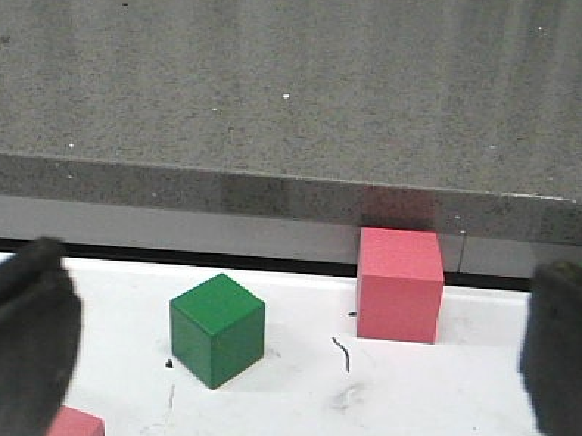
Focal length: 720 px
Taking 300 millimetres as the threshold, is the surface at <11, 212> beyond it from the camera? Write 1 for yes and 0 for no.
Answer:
1
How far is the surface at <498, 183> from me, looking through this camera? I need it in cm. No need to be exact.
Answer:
The surface at <498, 183> sits about 57 centimetres away.
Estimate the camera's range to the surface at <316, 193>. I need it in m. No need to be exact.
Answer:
Somewhere near 0.57 metres.
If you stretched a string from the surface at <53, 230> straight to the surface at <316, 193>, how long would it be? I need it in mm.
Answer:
That's roughly 226 millimetres.
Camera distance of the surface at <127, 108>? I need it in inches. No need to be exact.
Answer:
Around 26 inches.
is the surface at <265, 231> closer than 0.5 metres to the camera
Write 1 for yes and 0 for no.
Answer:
0
